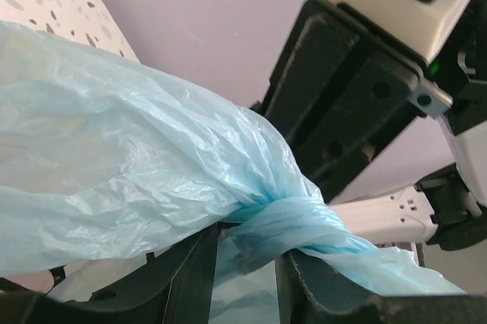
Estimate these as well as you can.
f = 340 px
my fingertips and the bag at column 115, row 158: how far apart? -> 64 millimeters.
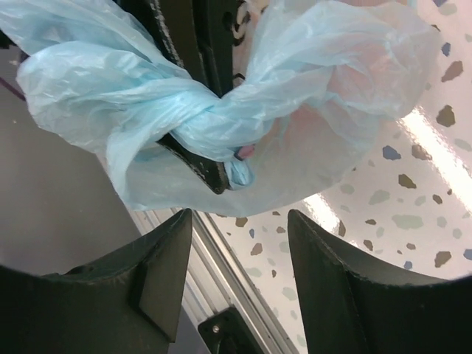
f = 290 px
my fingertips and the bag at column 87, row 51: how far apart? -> 99 millimeters.
